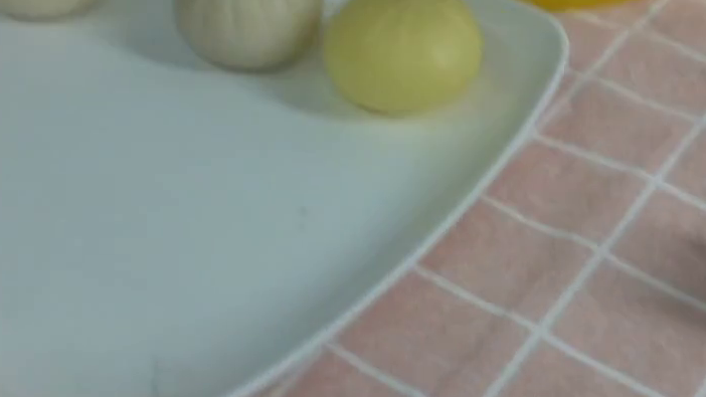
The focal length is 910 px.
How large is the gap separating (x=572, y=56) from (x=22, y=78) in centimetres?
20.9

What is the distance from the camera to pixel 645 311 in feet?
0.901

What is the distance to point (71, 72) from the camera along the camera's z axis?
1.142 feet

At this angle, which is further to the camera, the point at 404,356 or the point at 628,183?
the point at 628,183

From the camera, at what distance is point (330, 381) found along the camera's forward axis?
0.255 meters

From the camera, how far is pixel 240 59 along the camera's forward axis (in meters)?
0.339

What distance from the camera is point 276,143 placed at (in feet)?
1.052

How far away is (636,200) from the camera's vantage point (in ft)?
1.014

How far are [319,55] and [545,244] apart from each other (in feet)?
0.389

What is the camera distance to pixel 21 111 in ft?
1.089

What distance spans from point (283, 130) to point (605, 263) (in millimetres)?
121

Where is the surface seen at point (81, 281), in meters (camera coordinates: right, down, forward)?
(-0.080, 0.025, 0.274)

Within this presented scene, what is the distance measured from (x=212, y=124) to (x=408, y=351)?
11.6cm

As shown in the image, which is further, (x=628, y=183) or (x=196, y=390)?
(x=628, y=183)

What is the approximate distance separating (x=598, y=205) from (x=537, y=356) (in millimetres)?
70

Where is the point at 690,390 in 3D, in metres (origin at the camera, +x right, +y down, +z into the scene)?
(0.097, 0.055, 0.254)

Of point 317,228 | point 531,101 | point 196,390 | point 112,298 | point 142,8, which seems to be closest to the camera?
point 196,390

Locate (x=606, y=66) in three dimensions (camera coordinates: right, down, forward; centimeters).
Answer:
(10.1, -5.2, 36.3)

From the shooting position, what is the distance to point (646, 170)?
0.319 metres

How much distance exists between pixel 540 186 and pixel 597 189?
0.065 ft

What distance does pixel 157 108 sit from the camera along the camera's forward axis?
334 mm

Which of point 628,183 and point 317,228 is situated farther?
point 628,183

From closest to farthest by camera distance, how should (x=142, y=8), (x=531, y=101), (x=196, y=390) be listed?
(x=196, y=390) → (x=531, y=101) → (x=142, y=8)
